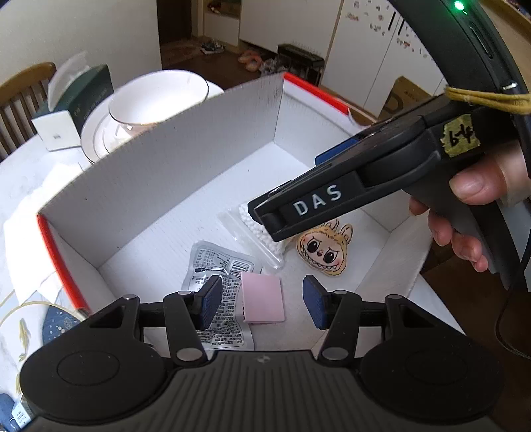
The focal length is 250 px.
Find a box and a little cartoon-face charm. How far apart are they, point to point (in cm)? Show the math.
Box: at (120, 231), depth ≈ 21.3 cm
Little cartoon-face charm: at (321, 246), depth ≈ 22.8 cm
Difference across the image ≈ 19.3 cm
Depth difference = 22.8 − 21.3 = 1.5 cm
Distance = √(difference across the image² + depth difference²) = √(19.3² + 1.5²) = 19.4 cm
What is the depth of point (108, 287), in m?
0.201
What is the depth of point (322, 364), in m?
0.057
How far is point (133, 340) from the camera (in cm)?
6.1
